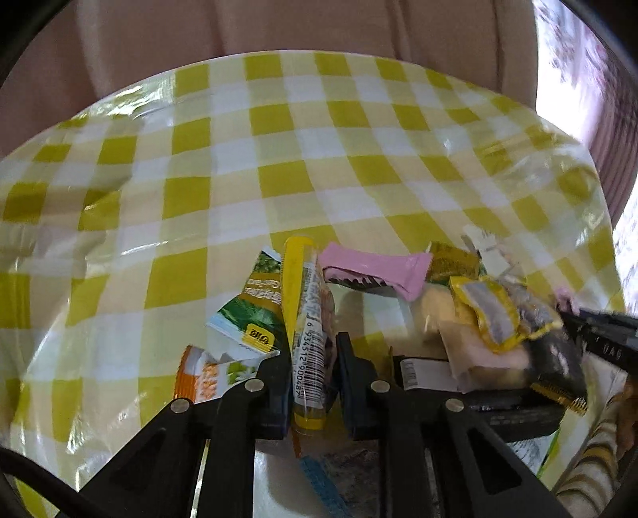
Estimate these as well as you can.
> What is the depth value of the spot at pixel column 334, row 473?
Depth: 93 mm.
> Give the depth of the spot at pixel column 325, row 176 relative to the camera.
Looks like 267 mm.
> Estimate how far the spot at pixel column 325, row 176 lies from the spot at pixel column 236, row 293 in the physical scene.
Looks like 171 mm.
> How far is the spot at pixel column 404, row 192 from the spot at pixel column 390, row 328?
~177 mm
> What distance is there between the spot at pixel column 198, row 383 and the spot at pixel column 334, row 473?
That's roughly 88 mm.
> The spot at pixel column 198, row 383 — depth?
Around 118 mm.
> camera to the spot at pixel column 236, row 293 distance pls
Its depth is about 174 mm.
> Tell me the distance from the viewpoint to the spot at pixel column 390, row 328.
Close to 159 mm.
